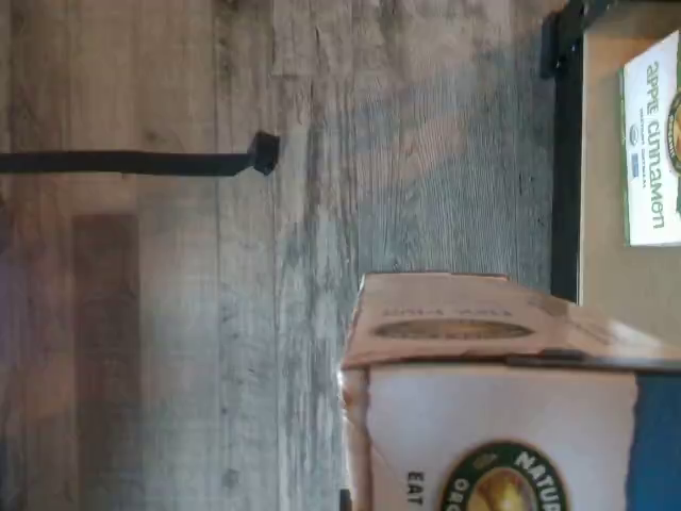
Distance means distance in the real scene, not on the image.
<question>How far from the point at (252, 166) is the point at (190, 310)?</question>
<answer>~0.131 m</answer>
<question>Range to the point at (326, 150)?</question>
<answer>~0.535 m</answer>
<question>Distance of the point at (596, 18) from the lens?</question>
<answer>~0.433 m</answer>
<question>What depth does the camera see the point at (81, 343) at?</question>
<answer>~0.540 m</answer>
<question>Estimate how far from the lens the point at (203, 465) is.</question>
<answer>~0.536 m</answer>
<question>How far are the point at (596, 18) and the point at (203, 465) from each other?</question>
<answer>~0.450 m</answer>
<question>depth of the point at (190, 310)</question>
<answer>~0.537 m</answer>
